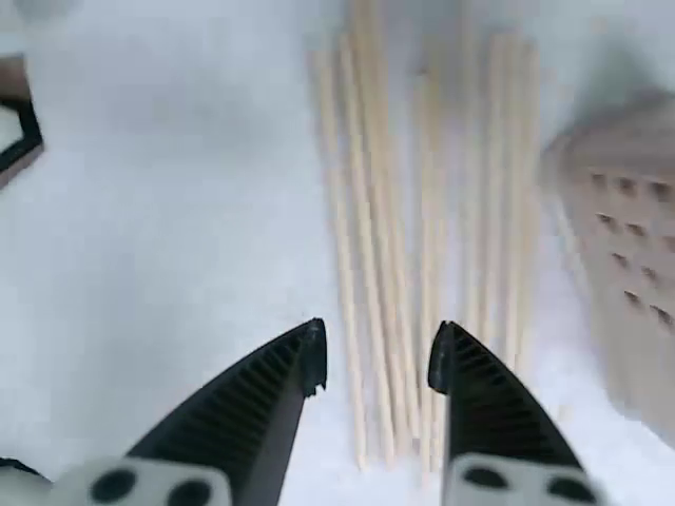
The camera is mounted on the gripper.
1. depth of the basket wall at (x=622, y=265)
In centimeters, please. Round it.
18cm
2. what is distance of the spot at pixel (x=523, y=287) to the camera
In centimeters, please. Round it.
22cm
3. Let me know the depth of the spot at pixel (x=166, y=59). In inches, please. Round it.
7in
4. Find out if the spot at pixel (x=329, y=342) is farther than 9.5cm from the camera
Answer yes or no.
Yes
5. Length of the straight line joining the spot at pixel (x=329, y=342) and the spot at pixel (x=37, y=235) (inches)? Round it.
5in
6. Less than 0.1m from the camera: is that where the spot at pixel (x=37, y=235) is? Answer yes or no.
No
